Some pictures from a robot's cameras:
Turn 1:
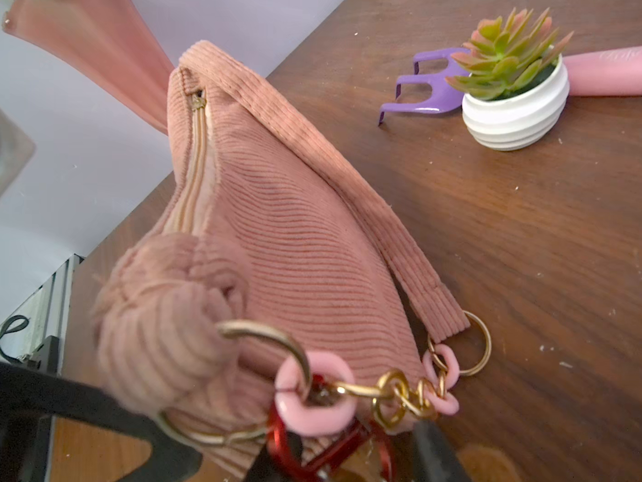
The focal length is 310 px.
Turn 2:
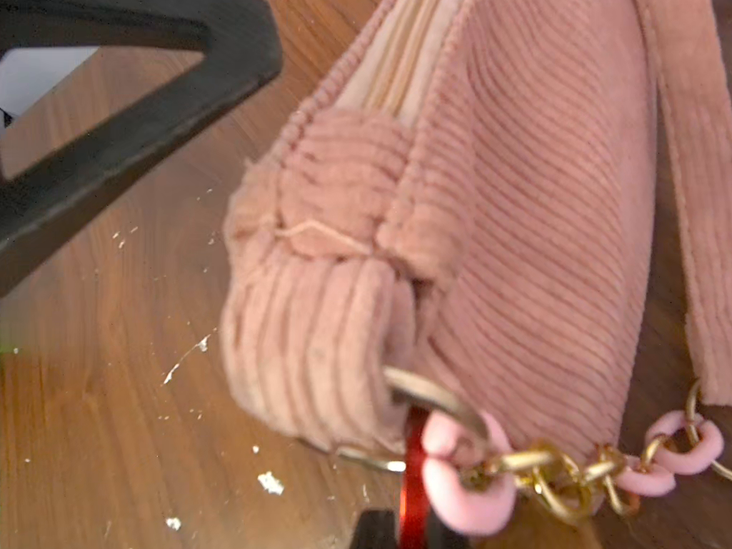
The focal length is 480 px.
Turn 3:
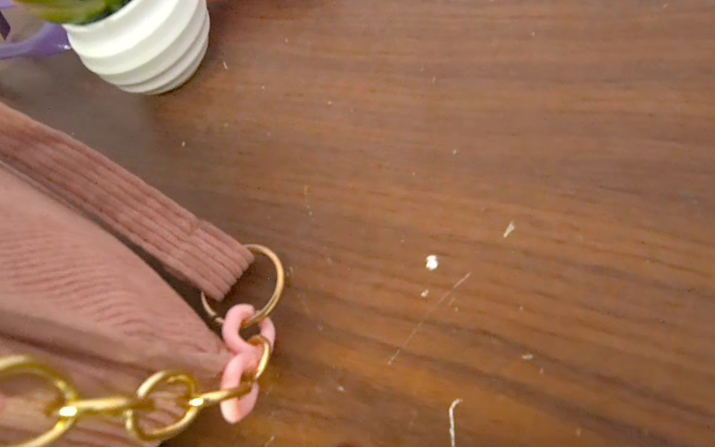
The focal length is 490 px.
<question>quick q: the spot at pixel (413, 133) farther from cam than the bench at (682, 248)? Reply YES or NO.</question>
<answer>YES</answer>
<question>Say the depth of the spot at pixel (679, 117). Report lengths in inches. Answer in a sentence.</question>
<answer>Relative to the camera, the spot at pixel (679, 117) sits at a depth of 6.7 inches.</answer>
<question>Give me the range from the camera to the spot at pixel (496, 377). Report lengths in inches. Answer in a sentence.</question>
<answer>The range from the camera to the spot at pixel (496, 377) is 5.7 inches.</answer>
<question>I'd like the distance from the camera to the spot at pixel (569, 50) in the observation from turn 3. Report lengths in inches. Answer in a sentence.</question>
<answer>Along the camera's viewing axis, the spot at pixel (569, 50) in the observation from turn 3 is 8.0 inches out.</answer>
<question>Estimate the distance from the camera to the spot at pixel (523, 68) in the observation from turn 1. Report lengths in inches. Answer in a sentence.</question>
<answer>The spot at pixel (523, 68) in the observation from turn 1 lies at roughly 7.3 inches from the camera.</answer>
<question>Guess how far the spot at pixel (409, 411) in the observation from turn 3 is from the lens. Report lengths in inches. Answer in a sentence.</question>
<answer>The z-distance from the camera to the spot at pixel (409, 411) in the observation from turn 3 is 5.8 inches.</answer>
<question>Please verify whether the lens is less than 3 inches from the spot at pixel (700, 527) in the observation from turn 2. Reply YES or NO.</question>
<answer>NO</answer>
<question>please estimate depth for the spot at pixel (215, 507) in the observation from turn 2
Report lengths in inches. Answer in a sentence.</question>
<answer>From where the picture was taken, the spot at pixel (215, 507) in the observation from turn 2 is about 8.9 inches away.</answer>
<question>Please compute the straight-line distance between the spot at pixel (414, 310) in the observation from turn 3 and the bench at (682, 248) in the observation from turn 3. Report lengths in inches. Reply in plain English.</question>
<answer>Straight-line distance, the spot at pixel (414, 310) in the observation from turn 3 to the bench at (682, 248) in the observation from turn 3: 3.2 inches.</answer>
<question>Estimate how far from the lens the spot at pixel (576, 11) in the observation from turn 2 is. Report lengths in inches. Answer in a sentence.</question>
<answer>The distance between the lens and the spot at pixel (576, 11) in the observation from turn 2 is 5.0 inches.</answer>
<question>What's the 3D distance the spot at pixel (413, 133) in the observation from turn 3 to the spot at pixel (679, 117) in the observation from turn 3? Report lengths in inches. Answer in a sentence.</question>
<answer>The real-world distance between the spot at pixel (413, 133) in the observation from turn 3 and the spot at pixel (679, 117) in the observation from turn 3 is approximately 3.6 inches.</answer>
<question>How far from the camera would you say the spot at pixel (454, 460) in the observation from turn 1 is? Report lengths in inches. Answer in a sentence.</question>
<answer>The estimated depth of the spot at pixel (454, 460) in the observation from turn 1 from the camera is 2.6 inches.</answer>
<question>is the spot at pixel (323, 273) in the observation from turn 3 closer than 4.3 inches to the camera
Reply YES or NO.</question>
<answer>NO</answer>
